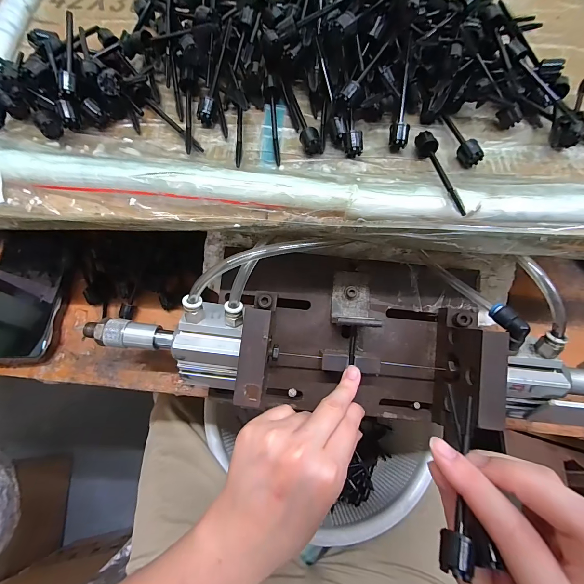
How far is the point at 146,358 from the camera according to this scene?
317 millimetres

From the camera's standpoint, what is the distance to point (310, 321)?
0.295m

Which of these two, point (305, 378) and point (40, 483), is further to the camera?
point (40, 483)

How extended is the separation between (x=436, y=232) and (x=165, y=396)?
0.458m

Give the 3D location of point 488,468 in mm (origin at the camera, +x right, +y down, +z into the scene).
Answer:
(97, 87, 153)

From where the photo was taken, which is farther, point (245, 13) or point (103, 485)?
point (103, 485)

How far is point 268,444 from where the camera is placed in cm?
18.8

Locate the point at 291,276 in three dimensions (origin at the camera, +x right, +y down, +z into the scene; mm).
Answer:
(0, -15, 295)

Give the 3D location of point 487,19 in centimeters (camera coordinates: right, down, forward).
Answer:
(15.9, -22.1, 25.0)

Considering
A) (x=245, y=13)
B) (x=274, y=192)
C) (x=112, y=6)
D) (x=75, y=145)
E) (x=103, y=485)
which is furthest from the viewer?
(x=103, y=485)

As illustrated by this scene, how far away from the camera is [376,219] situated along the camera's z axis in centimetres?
21.7

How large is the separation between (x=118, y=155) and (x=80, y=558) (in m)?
0.881

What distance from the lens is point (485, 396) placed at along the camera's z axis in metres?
0.220

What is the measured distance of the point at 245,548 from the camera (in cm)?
17.8

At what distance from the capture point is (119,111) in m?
0.249

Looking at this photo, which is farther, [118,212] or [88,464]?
[88,464]

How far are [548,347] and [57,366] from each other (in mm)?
440

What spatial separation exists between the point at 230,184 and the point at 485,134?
8.66 inches

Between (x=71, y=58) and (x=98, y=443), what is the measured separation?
973 millimetres

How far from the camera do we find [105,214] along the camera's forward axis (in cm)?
22.2

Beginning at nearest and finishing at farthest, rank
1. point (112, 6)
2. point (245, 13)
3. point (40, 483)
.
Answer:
point (245, 13) < point (112, 6) < point (40, 483)

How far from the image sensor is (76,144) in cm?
23.2

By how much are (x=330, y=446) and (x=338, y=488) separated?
2.2cm
